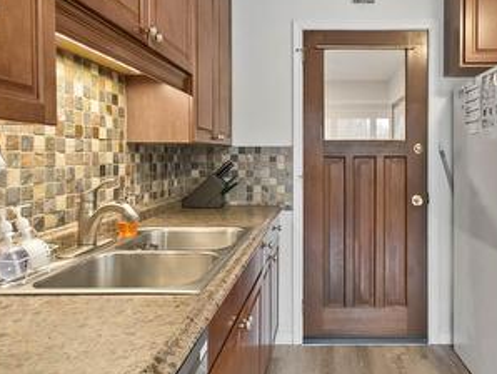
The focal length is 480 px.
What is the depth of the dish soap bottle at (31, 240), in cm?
130.0
